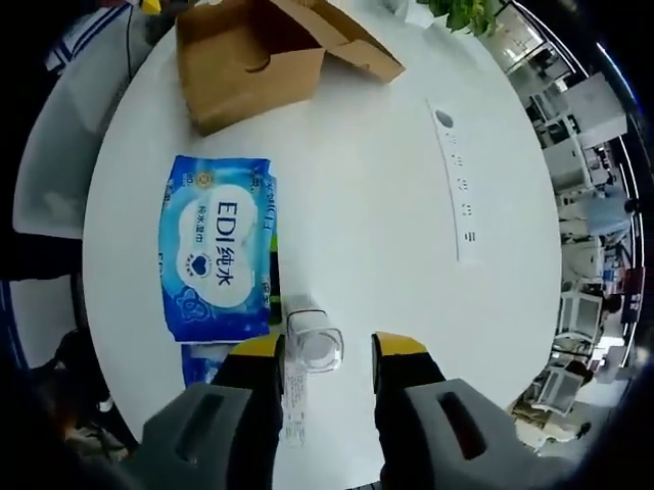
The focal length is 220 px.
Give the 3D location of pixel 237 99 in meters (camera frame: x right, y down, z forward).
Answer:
(-0.099, -0.156, 0.184)

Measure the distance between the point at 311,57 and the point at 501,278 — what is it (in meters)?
0.44

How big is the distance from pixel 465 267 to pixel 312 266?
0.23m

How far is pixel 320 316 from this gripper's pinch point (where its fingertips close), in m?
0.02

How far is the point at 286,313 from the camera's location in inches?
8.43

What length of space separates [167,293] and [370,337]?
0.729ft

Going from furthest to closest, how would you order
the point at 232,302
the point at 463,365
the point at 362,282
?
the point at 463,365 > the point at 362,282 > the point at 232,302

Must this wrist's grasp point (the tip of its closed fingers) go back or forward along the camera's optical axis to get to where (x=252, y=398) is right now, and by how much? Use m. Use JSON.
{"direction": "back", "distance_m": 0.070}

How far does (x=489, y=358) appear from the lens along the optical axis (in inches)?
10.82

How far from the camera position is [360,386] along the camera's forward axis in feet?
0.73

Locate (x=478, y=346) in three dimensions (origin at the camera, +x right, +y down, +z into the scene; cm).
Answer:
(25.9, 18.0, 26.9)

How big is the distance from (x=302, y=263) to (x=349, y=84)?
0.898ft

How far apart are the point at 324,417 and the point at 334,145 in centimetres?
34.8

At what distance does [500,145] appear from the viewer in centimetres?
33.4

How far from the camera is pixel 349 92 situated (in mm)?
262

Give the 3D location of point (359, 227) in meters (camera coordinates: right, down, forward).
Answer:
(0.036, -0.016, 0.242)

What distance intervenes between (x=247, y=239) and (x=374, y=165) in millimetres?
175

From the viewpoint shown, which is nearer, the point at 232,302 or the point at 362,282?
the point at 232,302

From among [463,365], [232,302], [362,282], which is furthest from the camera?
[463,365]

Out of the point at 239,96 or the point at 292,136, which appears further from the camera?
the point at 292,136

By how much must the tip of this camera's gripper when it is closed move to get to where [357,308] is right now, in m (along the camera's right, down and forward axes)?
(0.022, 0.021, 0.105)

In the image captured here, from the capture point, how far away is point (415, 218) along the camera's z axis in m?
0.26

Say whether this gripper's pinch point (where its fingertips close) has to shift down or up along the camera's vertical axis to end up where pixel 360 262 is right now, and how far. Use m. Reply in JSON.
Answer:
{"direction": "up", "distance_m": 0.031}

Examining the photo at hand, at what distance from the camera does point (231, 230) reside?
0.581ft

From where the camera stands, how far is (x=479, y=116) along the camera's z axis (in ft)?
1.08

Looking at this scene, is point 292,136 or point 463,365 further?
point 463,365

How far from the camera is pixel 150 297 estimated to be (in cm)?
18.3
